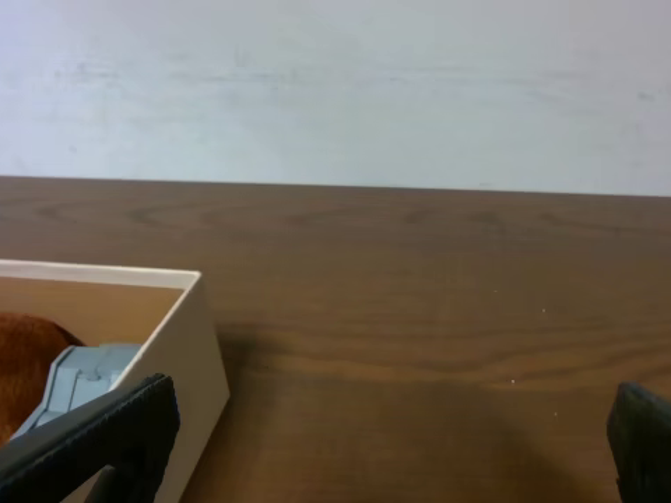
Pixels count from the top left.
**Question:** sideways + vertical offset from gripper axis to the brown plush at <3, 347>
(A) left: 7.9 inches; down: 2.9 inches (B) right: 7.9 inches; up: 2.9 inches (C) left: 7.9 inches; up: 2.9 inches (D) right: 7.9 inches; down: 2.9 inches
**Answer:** A

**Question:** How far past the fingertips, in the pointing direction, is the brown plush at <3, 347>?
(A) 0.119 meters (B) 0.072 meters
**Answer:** A

